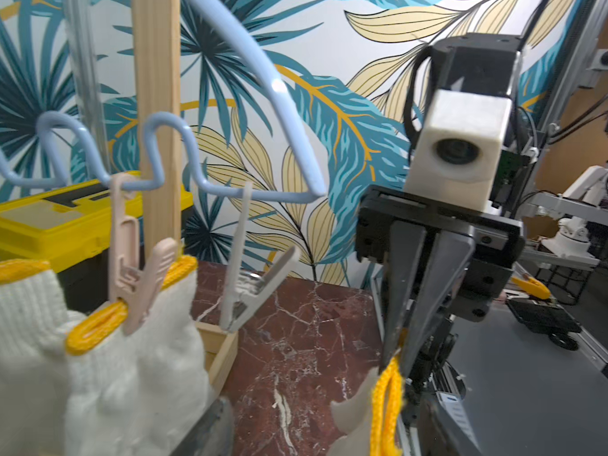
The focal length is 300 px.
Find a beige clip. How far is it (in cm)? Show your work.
Pixel: (135, 285)
Endpoints: (109, 253), (176, 254)
Apparent span = sqrt((176 - 109)^2 + (254 - 253)^2) = 67 px
Actual span ≈ 3.3 cm
Depth = focal length * actual span / apparent span = 300 * 3.3 / 67 = 14.8 cm
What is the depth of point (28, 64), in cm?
55.5
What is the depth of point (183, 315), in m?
0.196
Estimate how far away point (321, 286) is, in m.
0.779
